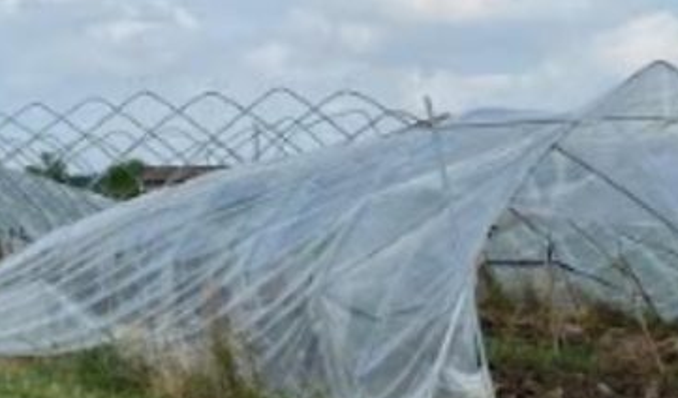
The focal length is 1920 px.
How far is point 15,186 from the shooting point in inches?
1391

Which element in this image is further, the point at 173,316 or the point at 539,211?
the point at 539,211

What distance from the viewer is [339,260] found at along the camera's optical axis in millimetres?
15201

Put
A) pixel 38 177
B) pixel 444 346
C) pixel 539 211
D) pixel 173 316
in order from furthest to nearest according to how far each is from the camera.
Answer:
pixel 38 177 > pixel 539 211 > pixel 173 316 > pixel 444 346

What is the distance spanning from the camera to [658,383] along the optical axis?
15.3 m

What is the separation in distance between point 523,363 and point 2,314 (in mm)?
5505

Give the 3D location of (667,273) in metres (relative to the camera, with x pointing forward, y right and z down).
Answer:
(20.16, 3.42, 0.77)

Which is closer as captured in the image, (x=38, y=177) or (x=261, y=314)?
(x=261, y=314)

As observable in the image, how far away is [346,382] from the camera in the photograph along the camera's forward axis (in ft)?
46.5

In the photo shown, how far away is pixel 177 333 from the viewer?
16189 mm

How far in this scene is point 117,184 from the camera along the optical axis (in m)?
36.4

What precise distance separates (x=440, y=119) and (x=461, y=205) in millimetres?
1596

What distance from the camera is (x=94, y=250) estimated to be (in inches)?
730

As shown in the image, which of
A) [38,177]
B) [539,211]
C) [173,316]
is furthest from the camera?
[38,177]

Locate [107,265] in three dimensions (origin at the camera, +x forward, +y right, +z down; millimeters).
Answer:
(18121, -2188, 631)

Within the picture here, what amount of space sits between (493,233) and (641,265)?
5.72 ft

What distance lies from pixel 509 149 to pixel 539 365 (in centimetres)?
252

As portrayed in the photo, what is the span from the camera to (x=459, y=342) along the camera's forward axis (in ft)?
44.3

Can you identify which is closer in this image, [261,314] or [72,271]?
[261,314]

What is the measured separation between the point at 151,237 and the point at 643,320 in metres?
5.22

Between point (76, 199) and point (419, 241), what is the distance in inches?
833

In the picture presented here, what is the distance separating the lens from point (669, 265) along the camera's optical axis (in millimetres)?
20084

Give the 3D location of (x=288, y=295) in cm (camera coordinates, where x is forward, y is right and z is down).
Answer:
(1537, -41, 77)
